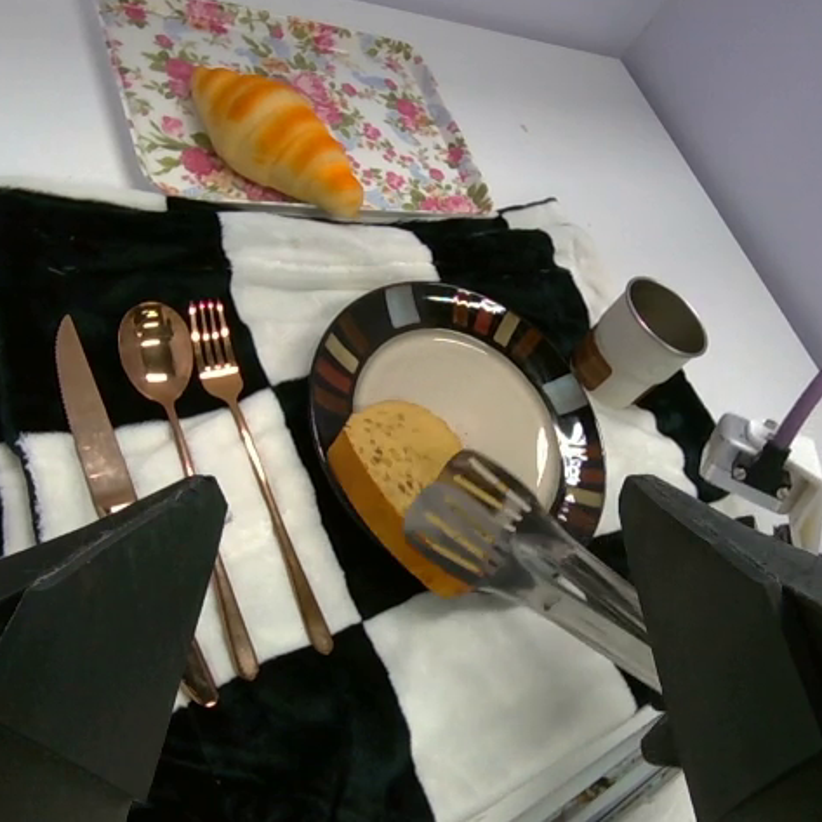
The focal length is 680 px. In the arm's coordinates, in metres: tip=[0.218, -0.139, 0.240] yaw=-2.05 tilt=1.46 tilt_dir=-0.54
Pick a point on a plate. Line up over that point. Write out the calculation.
Plate: pixel (433, 344)
Where the gripper would land: (209, 675)
Gap right in the image ≈ 0.114 m
Gap up in the image ≈ 0.230 m
Image right, in the arm's axes = (cos(yaw), sin(yaw)) = (cos(-2.05), sin(-2.05)) = (-0.461, -0.887)
Image up, in the arm's axes = (-sin(yaw), cos(yaw)) = (0.887, -0.461)
Move = gap right · image right + gap up · image up = 0.114 · (-0.461, -0.887) + 0.230 · (0.887, -0.461) = (0.151, -0.207) m
New position = tip + move = (0.218, -0.139) + (0.151, -0.207) = (0.369, -0.346) m
Length of the move = √(0.151² + (-0.207)²) = 0.256 m
Already lined up (within 0.02 m)? 0.256 ≥ 0.02, so no
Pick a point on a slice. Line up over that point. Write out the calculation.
Slice: pixel (395, 447)
Where the gripper would land: (209, 675)
Gap right in the image ≈ 0.076 m
Gap up in the image ≈ 0.125 m
Image right, in the arm's axes = (cos(yaw), sin(yaw)) = (cos(-2.05), sin(-2.05)) = (-0.461, -0.887)
Image up, in the arm's axes = (-sin(yaw), cos(yaw)) = (0.887, -0.461)
Move = gap right · image right + gap up · image up = 0.076 · (-0.461, -0.887) + 0.125 · (0.887, -0.461) = (0.076, -0.125) m
New position = tip + move = (0.218, -0.139) + (0.076, -0.125) = (0.294, -0.264) m
Length of the move = √(0.076² + (-0.125)²) = 0.146 m
Already lined up (within 0.02 m)? 0.146 ≥ 0.02, so no
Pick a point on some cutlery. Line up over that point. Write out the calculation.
Cutlery: pixel (221, 377)
Where the gripper would land: (209, 675)
Gap right in the image ≈ -0.022 m
Gap up in the image ≈ 0.163 m
Image right, in the arm's axes = (cos(yaw), sin(yaw)) = (cos(-2.05), sin(-2.05)) = (-0.461, -0.887)
Image up, in the arm's axes = (-sin(yaw), cos(yaw)) = (0.887, -0.461)
Move = gap right · image right + gap up · image up = -0.022 · (-0.461, -0.887) + 0.163 · (0.887, -0.461) = (0.155, -0.056) m
New position = tip + move = (0.218, -0.139) + (0.155, -0.056) = (0.373, -0.195) m
Length of the move = √(0.155² + (-0.056)²) = 0.165 m
Already lined up (within 0.02 m)? 0.165 ≥ 0.02, so no
